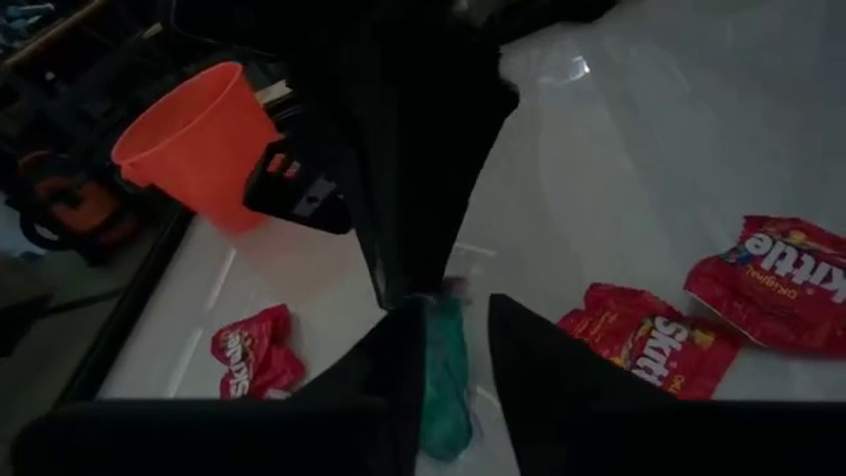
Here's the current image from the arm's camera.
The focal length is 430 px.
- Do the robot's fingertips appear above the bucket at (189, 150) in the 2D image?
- No.
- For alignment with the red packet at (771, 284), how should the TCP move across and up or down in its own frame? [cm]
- Right by 13.6 cm and down by 2.3 cm.
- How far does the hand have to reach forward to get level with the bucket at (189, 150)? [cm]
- 26.9 cm.
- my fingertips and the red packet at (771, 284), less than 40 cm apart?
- Yes.
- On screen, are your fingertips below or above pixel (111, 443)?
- Above.
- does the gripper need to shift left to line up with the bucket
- Yes.
